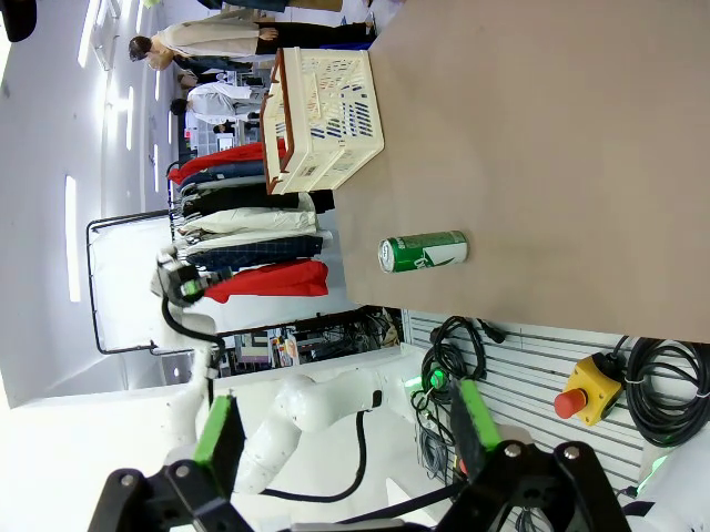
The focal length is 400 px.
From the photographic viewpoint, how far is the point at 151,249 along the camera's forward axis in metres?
2.543

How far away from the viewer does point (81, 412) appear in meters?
1.611

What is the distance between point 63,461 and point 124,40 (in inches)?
203.83

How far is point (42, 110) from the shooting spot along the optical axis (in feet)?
7.041

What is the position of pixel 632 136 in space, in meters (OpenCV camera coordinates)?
(0.267, -0.134, 0.298)

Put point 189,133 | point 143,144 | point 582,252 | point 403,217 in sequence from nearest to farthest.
point 582,252
point 403,217
point 143,144
point 189,133

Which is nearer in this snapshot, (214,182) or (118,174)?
(214,182)

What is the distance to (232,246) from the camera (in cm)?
207.4

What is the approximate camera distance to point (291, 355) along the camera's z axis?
3204 millimetres

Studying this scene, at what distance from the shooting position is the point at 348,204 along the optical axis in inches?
42.80

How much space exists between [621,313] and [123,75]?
5.896 metres

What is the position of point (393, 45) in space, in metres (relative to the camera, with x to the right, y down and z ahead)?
(0.078, -0.466, 0.709)

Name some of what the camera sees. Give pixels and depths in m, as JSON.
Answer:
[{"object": "basket", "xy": [326, 106], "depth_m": 0.780}]

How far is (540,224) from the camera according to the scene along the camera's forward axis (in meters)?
0.446

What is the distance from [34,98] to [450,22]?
300.1 centimetres

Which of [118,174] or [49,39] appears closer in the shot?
[49,39]

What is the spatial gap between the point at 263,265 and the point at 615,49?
207.6 cm

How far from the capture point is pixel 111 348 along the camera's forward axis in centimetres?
239.2
